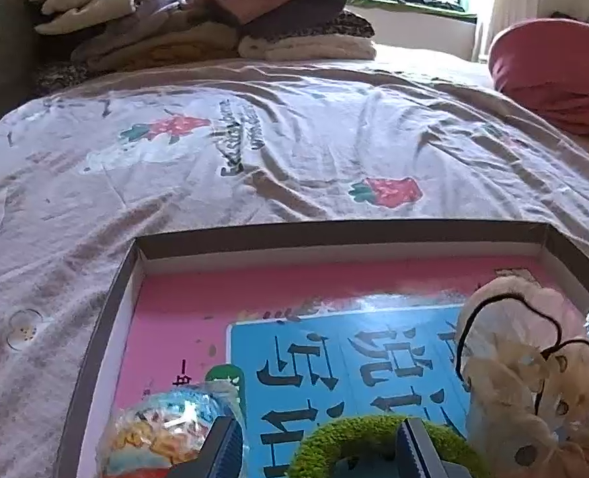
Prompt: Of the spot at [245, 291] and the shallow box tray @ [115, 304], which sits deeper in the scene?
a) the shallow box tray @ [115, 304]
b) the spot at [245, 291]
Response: b) the spot at [245, 291]

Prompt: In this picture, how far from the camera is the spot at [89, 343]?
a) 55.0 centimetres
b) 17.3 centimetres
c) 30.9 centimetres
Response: b) 17.3 centimetres

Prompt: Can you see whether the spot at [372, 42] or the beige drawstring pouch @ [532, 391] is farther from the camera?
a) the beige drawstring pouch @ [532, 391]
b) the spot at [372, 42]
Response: b) the spot at [372, 42]

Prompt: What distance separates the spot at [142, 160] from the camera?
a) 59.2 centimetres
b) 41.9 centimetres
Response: b) 41.9 centimetres

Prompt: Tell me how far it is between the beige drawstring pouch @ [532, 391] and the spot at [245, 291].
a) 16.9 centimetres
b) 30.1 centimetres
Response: a) 16.9 centimetres

